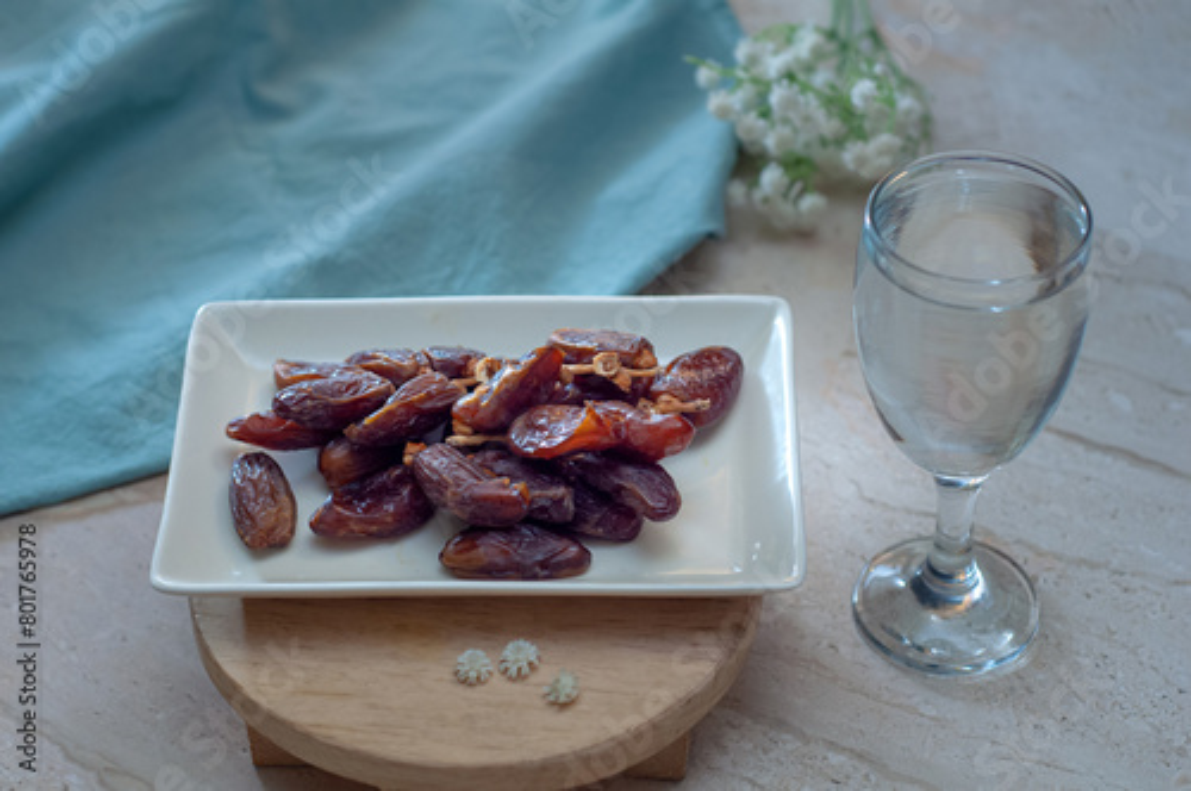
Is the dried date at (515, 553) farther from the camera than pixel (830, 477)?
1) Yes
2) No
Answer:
2
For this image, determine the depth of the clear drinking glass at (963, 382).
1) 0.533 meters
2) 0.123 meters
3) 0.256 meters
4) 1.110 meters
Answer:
1
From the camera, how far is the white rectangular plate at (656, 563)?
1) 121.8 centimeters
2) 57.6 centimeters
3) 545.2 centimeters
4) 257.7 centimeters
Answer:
2
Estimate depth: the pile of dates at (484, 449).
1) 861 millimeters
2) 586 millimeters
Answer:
2
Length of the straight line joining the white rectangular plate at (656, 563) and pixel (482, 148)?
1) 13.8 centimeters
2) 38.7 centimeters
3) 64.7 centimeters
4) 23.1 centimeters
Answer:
4
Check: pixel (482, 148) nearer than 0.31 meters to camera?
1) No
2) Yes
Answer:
1
